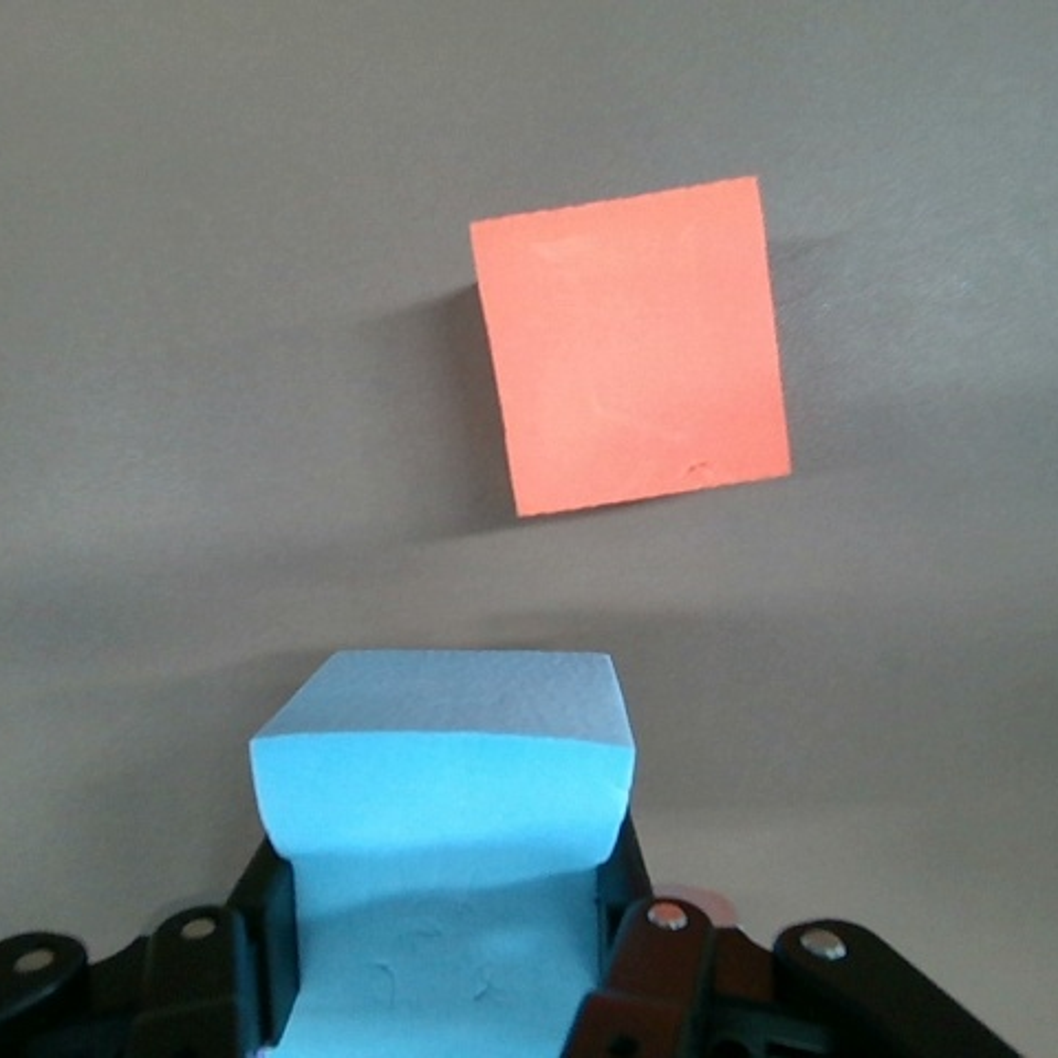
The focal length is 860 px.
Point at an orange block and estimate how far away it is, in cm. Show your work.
Pixel: (633, 347)
Endpoints: (612, 200), (661, 496)
Size in pixels = √((661 - 612)² + (496 - 200)²) = 300 px
Physical size ≈ 6.2 cm
Distance = focal length · physical size / size in pixels = 860 · 6.2 / 300 = 17.8 cm
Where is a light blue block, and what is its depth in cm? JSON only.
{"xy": [444, 772], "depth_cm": 13.3}
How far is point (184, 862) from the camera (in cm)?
25.2
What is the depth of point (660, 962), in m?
0.105
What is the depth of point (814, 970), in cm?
10.1
